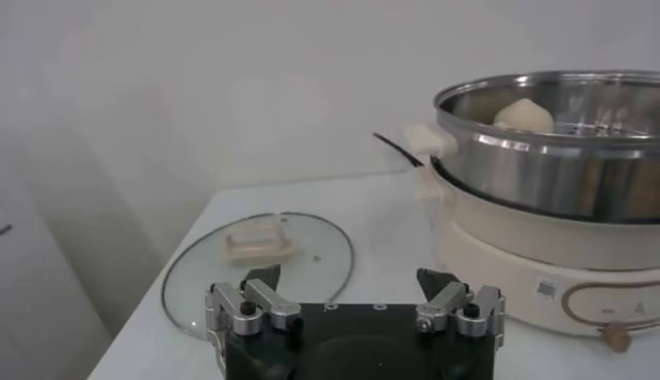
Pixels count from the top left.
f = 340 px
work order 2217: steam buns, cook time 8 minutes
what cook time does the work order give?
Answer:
8 minutes
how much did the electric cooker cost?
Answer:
can't tell its price from the photo.
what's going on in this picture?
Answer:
a black and silver robot gripper is in front of a white table holding a cream electric cooker with a metal steamer on top, a pale bun inside it, and a round glass lid lying to the left.
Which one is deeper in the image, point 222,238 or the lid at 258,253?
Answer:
point 222,238
